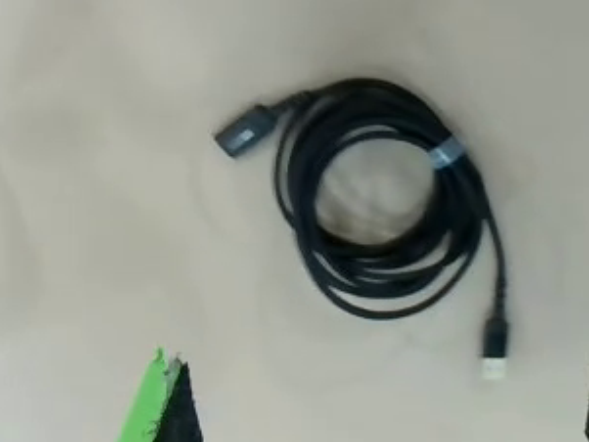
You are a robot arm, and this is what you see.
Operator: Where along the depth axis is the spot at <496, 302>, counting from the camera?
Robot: about 15.0 in
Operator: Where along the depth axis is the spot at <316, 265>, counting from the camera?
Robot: about 15.1 in
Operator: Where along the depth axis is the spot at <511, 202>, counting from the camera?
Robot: about 14.7 in
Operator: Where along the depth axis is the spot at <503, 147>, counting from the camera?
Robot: about 14.4 in
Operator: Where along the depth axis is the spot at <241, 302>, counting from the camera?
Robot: about 16.1 in
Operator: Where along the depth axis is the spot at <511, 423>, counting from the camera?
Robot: about 15.9 in
